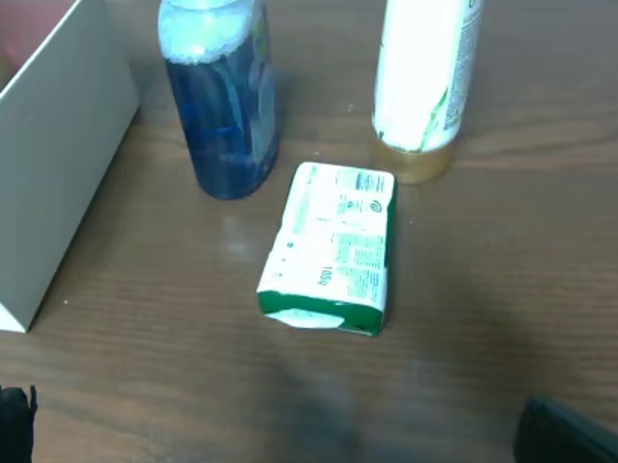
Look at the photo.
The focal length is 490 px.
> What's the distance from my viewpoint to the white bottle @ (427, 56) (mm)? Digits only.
228
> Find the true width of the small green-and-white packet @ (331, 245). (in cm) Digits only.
5.3
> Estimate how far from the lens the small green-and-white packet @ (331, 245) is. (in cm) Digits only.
22.9
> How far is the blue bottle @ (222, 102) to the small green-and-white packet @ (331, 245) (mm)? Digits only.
87
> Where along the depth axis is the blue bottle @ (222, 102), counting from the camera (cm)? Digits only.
23.9
